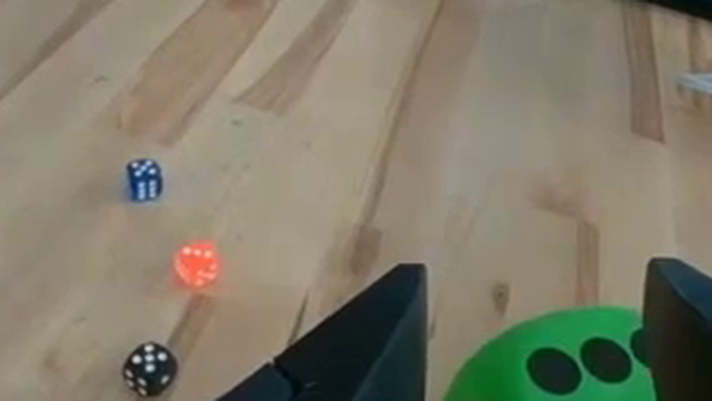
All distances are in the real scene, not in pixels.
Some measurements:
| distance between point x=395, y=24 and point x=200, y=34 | 5 in |
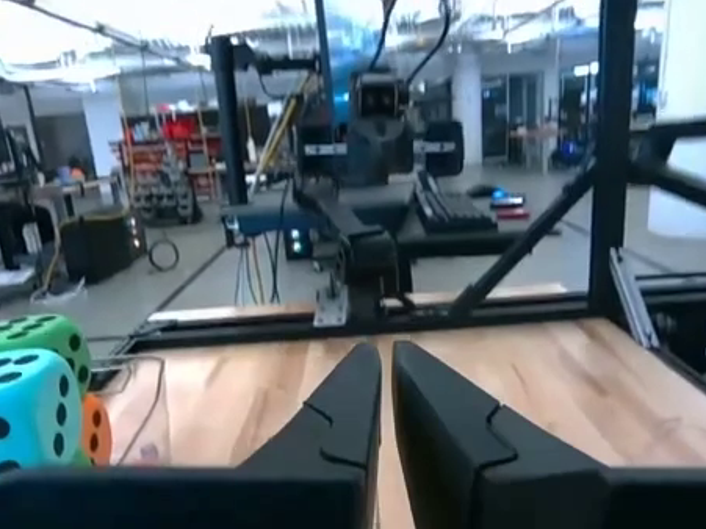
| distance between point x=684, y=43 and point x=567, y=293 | 155 in |
